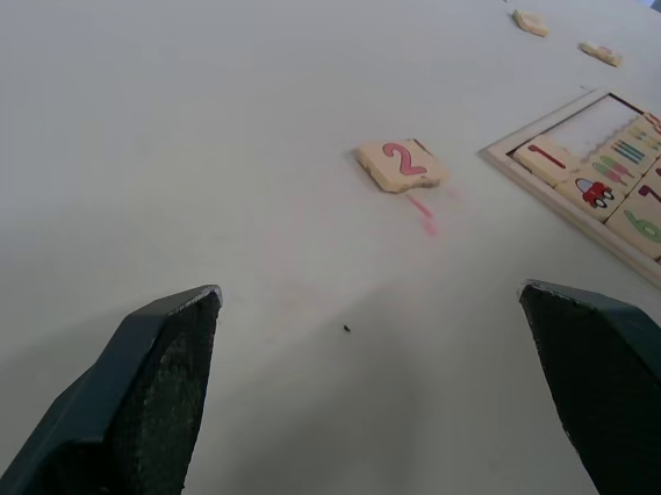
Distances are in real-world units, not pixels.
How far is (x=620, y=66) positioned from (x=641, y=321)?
1.425ft

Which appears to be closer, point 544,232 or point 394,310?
point 394,310

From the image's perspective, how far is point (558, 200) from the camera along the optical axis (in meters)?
0.22

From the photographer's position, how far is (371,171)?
189 millimetres

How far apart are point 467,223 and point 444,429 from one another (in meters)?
0.09

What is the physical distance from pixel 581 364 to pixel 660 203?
212 millimetres

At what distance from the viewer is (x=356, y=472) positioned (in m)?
0.11

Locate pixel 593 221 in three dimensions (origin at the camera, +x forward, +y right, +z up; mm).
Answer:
(212, 122, 12)

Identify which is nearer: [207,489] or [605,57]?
[207,489]

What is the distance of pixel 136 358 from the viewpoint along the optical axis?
0.06m

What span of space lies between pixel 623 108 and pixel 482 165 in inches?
7.53

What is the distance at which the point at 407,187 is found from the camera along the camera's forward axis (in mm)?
189

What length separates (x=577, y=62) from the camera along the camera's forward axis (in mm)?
384

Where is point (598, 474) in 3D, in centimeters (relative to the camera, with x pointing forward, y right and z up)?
(7.5, 4.4, -3.7)

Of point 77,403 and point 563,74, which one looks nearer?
point 77,403

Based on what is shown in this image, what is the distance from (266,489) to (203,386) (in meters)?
0.03

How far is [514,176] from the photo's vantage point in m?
0.22

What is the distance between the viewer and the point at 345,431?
113 mm

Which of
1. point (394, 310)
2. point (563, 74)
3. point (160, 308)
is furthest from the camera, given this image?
point (563, 74)

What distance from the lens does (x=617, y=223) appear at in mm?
215

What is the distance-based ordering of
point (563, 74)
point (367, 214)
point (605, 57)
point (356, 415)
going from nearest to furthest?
point (356, 415), point (367, 214), point (563, 74), point (605, 57)

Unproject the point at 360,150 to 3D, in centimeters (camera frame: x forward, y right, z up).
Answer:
(19.6, 1.3, 4.1)

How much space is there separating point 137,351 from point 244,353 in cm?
5.6
